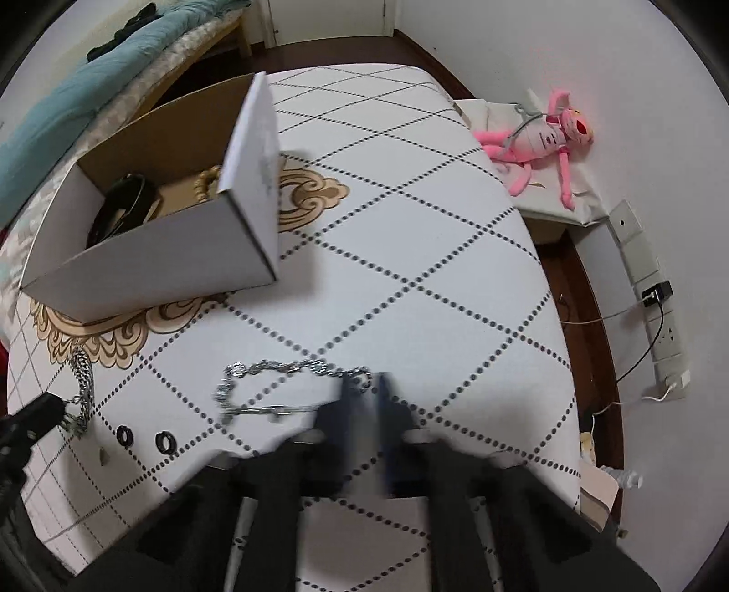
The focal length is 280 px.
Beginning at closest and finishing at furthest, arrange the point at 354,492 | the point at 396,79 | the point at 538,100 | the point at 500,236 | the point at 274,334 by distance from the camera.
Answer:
the point at 354,492 → the point at 274,334 → the point at 500,236 → the point at 396,79 → the point at 538,100

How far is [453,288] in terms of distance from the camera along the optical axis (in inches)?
5.73

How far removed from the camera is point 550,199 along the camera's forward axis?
488 millimetres

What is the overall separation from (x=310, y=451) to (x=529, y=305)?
137 mm

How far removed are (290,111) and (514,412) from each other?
29.0 centimetres

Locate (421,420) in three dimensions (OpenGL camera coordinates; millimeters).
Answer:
(28, -52, -123)

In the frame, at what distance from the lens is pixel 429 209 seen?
0.164 metres

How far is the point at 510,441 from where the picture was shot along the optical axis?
11.8 cm

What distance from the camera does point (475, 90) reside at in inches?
31.65

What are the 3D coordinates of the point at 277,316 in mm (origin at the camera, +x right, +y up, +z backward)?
(-44, -4, -140)

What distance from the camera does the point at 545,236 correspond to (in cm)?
56.1

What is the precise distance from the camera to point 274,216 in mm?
146

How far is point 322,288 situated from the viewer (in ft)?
0.477

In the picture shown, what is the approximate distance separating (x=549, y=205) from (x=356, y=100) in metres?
0.491

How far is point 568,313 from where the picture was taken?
0.600 metres

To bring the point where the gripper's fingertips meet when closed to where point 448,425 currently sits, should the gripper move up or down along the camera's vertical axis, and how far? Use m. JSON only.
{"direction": "down", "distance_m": 0.019}

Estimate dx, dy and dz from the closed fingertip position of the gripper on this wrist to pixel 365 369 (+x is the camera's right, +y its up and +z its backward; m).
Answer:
(0.000, 0.008, -0.002)

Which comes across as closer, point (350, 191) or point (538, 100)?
point (350, 191)

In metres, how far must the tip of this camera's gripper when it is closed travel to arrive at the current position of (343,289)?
0.051

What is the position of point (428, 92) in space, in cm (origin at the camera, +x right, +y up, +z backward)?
(6.8, 22.5, -22.0)

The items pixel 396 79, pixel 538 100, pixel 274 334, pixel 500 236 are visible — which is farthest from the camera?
pixel 538 100

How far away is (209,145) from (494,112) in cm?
75.3

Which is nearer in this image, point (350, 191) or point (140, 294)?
point (140, 294)

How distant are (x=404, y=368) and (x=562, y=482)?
0.392 feet

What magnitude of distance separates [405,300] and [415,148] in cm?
12.5

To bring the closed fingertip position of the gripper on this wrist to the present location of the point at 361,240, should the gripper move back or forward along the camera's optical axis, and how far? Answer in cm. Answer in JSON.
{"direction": "forward", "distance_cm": 2.6}
